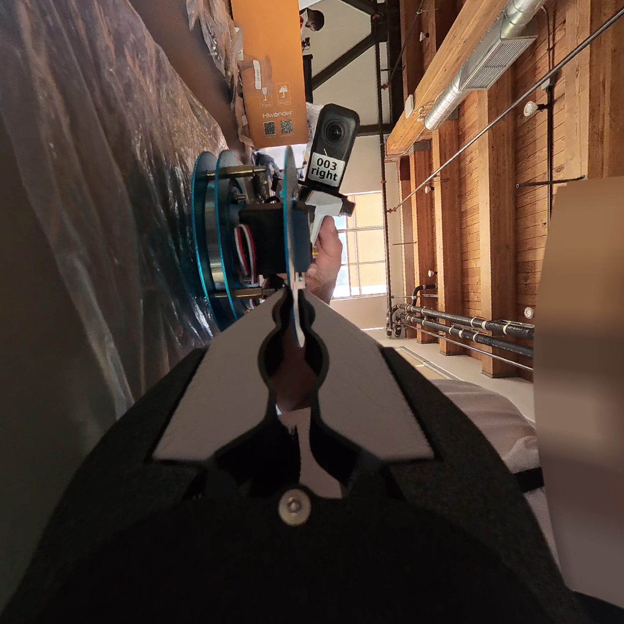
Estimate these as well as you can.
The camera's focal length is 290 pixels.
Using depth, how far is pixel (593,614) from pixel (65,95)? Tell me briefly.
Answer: About 0.360 meters.
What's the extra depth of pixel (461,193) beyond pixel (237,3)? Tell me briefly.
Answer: By about 4.458 meters.
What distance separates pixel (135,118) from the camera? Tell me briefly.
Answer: Maybe 0.118 meters.
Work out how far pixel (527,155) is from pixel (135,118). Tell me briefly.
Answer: 4.449 meters
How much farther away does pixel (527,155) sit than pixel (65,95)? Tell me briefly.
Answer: 3.348 meters, approximately.
